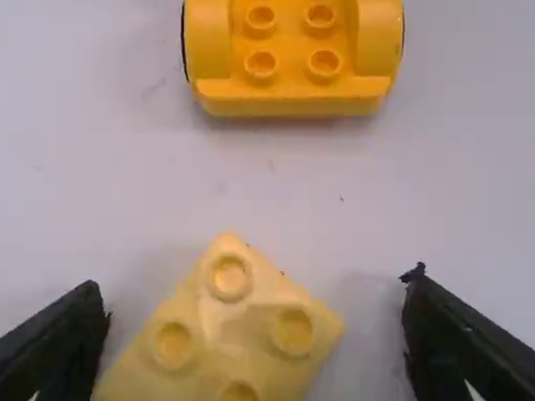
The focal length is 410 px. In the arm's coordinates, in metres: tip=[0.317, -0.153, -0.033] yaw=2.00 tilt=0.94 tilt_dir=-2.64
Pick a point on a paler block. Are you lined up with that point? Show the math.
Paler block: at (239, 333)
Spot straight below the gripper: (254, 302)
Gap right in the image ≈ -0.002 m
Gap up in the image ≈ -0.008 m
Image right, in the arm's axes = (cos(yaw), sin(yaw)) = (cos(2.00), sin(2.00)) = (-0.416, 0.909)
Image up, in the arm's axes = (-sin(yaw), cos(yaw)) = (-0.909, -0.416)
Move = gap right × image right + gap up × image up = -0.002 × (-0.416, 0.909) + (-0.008) × (-0.909, -0.416) = (0.008, 0.002) m
New position = tip + move = (0.317, -0.153) + (0.008, 0.002) = (0.325, -0.151) m
Length of the move = √(0.008² + 0.002²) = 0.008 m
Lined up (within 0.02 m)? 0.008 < 0.02, so yes
